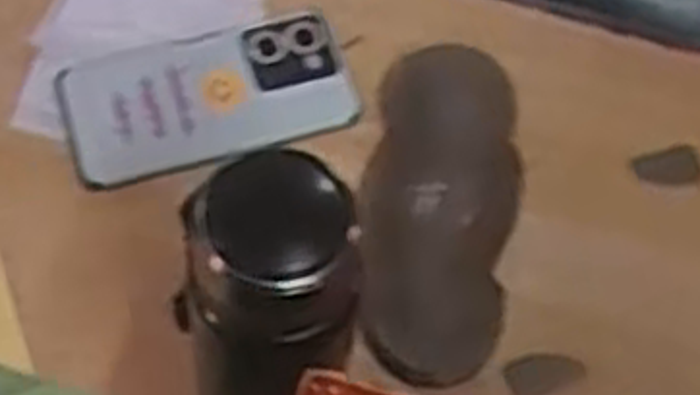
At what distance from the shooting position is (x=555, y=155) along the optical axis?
31.27 inches

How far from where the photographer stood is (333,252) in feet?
1.717

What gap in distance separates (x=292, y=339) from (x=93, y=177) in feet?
0.909

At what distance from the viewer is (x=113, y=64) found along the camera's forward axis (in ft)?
2.686

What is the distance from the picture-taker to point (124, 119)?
78.6 centimetres

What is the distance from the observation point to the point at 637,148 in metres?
0.797

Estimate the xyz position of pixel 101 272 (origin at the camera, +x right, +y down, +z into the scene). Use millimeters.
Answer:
(-135, 40, 738)

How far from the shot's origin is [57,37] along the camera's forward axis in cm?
82.7

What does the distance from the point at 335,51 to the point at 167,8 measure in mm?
112

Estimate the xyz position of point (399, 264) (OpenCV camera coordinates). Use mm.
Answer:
(26, 35, 732)

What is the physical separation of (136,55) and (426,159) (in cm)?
19.4

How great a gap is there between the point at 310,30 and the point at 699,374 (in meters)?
0.292

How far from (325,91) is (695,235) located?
0.742ft

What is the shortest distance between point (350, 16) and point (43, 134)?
0.196 meters

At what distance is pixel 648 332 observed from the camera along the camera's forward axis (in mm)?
754

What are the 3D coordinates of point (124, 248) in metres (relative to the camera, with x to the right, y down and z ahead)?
(-0.124, 0.028, 0.746)

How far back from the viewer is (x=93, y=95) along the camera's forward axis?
31.40 inches

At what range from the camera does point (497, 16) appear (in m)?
0.836
